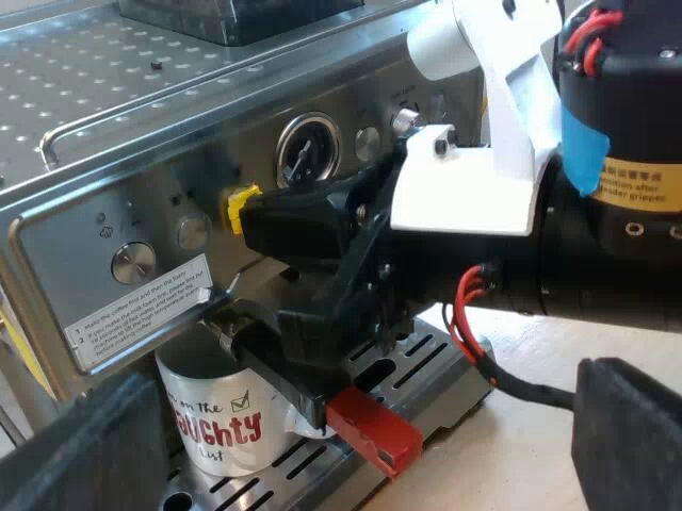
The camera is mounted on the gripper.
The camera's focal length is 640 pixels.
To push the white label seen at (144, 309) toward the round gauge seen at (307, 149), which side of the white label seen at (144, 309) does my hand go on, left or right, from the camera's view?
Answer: left
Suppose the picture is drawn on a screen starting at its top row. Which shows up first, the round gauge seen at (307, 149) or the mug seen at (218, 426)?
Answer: the round gauge
